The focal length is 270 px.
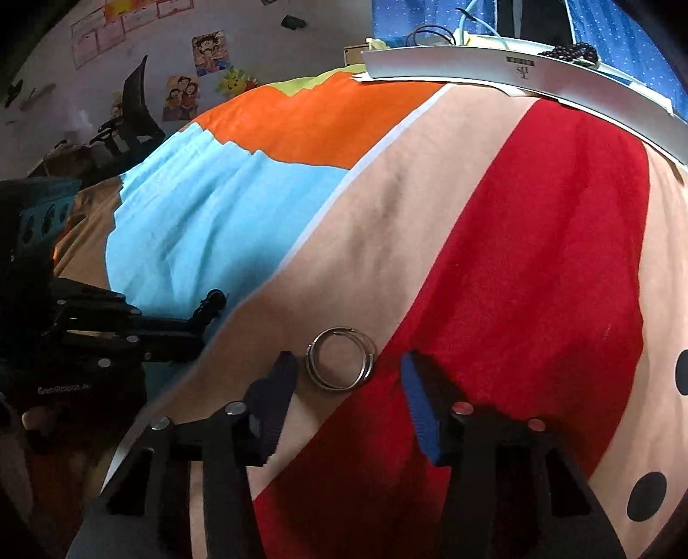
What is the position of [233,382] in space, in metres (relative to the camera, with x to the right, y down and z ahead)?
(-0.052, 0.043, 0.110)

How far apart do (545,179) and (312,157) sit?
18.1 centimetres

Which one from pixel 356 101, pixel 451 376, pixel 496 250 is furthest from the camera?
pixel 356 101

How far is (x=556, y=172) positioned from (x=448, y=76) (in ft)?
0.504

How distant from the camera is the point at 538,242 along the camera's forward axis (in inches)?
3.90

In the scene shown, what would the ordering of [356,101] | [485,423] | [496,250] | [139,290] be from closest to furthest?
[485,423] → [496,250] → [139,290] → [356,101]

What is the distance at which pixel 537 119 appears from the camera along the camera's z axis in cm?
11.8

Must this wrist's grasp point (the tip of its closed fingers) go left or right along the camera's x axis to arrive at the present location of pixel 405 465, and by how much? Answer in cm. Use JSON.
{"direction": "right", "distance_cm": 2.0}

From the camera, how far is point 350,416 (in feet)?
0.319

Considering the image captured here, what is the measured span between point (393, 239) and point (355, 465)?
111 mm

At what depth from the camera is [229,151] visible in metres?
0.289

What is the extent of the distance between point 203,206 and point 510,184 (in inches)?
10.38

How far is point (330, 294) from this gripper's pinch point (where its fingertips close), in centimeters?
3.5

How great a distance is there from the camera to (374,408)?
0.319 feet

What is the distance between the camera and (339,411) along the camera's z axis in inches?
3.93

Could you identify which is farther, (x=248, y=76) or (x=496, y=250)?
(x=248, y=76)

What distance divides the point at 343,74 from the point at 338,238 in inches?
12.70

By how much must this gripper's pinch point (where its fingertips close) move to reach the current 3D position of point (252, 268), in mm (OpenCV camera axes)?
(-59, -50, 29)

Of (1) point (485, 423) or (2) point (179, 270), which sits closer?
(1) point (485, 423)

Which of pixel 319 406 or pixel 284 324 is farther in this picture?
pixel 284 324

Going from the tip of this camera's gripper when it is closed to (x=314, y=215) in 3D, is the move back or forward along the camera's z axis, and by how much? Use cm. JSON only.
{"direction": "forward", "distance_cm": 3.4}

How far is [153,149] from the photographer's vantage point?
1.000 metres

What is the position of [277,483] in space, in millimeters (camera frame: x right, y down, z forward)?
(-26, 75, 80)

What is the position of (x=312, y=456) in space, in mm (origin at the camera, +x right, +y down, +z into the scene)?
(-13, 64, 87)

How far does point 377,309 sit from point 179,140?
1.812 ft

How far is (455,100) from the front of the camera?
16.4 centimetres

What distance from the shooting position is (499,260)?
109 millimetres
